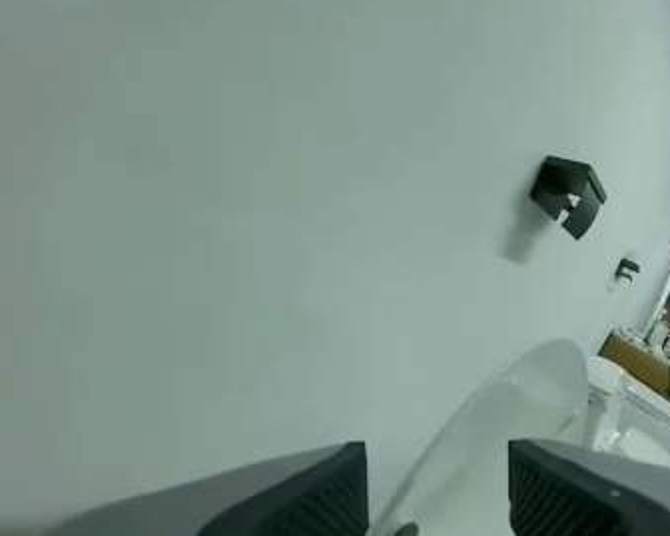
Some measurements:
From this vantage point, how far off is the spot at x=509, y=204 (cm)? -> approx. 50.0 centimetres
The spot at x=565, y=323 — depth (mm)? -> approx. 895 millimetres
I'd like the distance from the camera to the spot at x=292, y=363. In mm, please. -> approx. 423 millimetres
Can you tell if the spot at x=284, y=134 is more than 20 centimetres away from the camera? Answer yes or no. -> yes
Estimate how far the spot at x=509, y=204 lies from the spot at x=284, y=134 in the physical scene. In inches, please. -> approx. 16.5 inches
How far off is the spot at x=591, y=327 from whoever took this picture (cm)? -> approx. 114.2 centimetres
